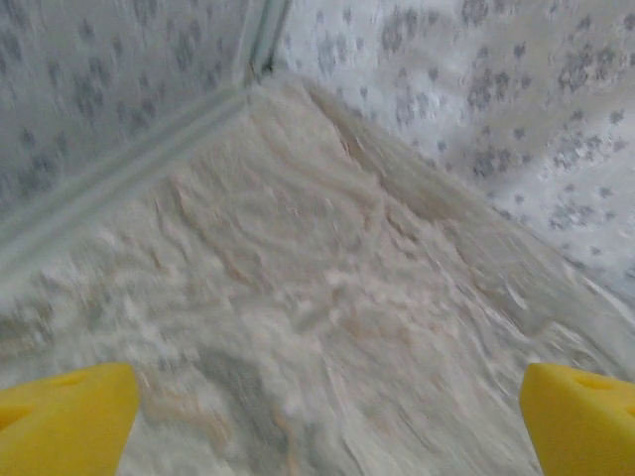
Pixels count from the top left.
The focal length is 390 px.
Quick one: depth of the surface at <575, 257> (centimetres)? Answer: 49 centimetres
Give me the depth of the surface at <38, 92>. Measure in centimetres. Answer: 26 centimetres
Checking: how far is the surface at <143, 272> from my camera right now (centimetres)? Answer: 27 centimetres
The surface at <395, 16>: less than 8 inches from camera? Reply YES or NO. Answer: NO
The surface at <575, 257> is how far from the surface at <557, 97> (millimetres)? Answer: 210 millimetres
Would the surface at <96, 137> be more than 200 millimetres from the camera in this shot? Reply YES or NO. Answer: YES
